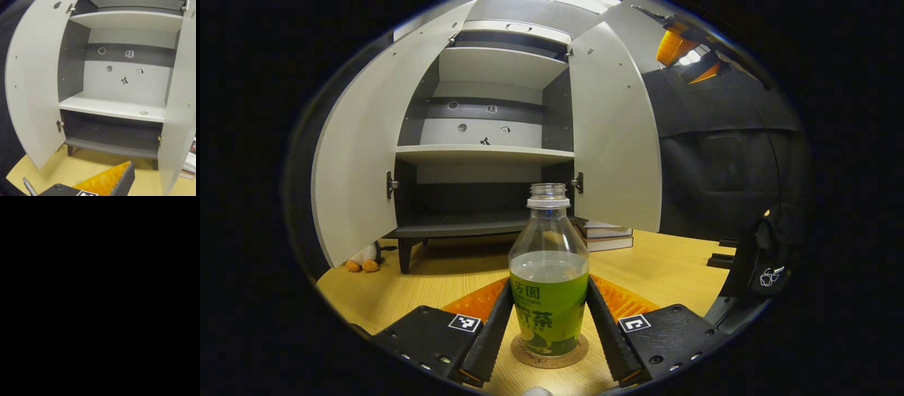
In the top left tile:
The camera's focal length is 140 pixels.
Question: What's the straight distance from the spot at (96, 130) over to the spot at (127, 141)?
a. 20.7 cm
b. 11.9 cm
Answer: a.

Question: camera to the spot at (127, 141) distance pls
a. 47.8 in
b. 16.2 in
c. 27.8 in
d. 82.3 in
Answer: c.

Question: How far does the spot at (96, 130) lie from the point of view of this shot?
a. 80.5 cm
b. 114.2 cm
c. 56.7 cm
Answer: a.

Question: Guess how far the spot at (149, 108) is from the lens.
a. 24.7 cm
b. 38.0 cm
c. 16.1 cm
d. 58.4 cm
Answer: d.

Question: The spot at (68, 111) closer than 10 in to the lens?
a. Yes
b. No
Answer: b.

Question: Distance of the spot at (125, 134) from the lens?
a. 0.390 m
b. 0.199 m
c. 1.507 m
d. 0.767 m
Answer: d.

